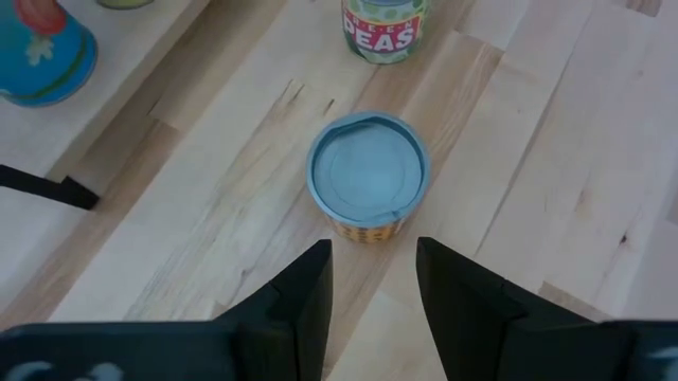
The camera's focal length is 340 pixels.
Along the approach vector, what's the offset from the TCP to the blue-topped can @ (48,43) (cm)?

I'd say 11.2 cm.

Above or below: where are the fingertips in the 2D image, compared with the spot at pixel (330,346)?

In the 2D image, the fingertips are above the spot at pixel (330,346).

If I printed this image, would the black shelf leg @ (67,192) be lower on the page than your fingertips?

No.

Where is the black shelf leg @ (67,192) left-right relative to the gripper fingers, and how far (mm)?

Something like 190 mm left.

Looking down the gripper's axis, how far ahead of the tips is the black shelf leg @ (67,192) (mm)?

Around 111 mm forward.

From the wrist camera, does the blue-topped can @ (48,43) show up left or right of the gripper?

Should be left.

